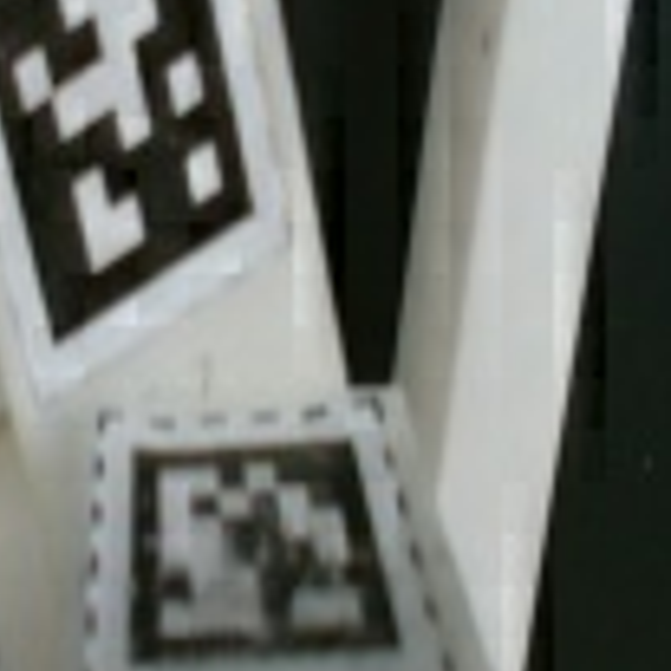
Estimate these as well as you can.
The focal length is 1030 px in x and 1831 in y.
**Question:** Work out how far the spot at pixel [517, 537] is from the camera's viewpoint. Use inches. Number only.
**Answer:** 7.4

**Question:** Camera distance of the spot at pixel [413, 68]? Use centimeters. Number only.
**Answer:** 19.8

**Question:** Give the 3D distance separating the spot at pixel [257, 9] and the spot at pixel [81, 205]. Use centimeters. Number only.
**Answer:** 2.0

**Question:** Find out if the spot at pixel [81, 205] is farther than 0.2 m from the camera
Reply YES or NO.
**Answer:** NO

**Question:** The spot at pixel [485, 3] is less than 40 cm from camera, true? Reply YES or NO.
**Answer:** YES

